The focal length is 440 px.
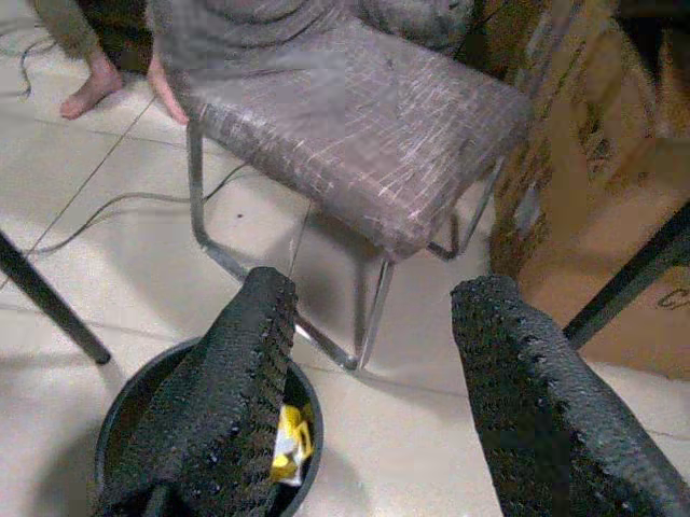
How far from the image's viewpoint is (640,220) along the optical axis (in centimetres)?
57.8

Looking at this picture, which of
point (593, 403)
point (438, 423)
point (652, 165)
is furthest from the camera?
point (438, 423)

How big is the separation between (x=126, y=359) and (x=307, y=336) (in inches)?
13.08

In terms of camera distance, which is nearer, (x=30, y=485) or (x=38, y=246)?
(x=30, y=485)

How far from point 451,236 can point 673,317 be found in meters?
0.453

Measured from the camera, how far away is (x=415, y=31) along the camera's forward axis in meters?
0.864

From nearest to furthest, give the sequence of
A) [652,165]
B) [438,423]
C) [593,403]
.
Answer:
[593,403] → [652,165] → [438,423]

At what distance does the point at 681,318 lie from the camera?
2.312 ft

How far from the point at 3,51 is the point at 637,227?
5.614ft

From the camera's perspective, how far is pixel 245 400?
0.061 m

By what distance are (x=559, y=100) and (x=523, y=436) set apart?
35.18 inches

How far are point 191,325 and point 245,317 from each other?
823mm

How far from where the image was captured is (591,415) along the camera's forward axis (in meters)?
0.059

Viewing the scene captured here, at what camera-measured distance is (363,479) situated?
709 millimetres

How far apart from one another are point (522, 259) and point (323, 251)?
0.413 metres

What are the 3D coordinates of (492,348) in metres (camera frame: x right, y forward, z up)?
(0.028, 0.082, -0.018)

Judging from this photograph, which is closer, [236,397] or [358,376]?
[236,397]

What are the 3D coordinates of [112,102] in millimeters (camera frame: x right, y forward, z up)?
(-651, 1208, 424)

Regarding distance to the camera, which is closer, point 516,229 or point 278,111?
point 278,111

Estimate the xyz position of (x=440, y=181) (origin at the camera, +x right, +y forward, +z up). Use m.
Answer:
(0.120, 0.545, 0.091)

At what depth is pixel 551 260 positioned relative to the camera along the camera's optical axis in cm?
69.6

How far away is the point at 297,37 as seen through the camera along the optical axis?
72.6 centimetres

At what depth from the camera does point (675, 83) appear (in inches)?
20.25
